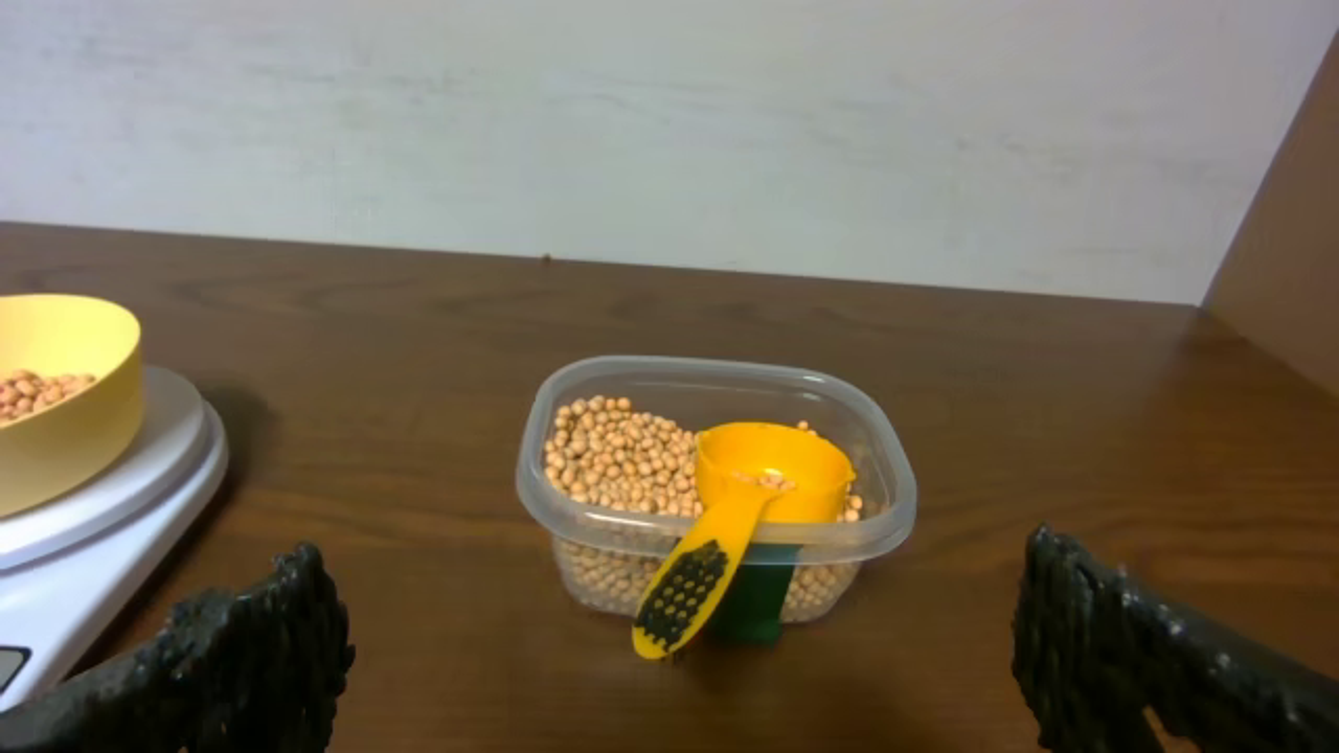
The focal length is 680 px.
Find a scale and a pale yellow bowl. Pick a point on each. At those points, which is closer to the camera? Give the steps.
Scale: at (86, 544), depth: about 26.6 cm
Pale yellow bowl: at (67, 333), depth: about 30.8 cm
Comparison: 26.6 < 30.8
Closer: scale
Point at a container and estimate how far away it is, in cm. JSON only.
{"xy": [708, 394], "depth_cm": 33.0}
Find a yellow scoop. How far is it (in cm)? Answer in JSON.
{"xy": [750, 452], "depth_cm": 31.1}
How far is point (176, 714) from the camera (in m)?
0.068
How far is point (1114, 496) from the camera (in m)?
0.390
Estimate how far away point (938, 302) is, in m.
0.608
